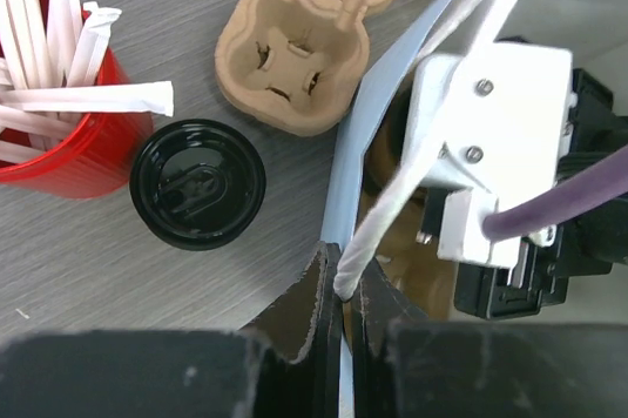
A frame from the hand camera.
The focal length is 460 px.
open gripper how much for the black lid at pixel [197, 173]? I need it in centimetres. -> 8.7 centimetres
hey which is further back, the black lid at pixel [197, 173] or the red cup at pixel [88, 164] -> The black lid
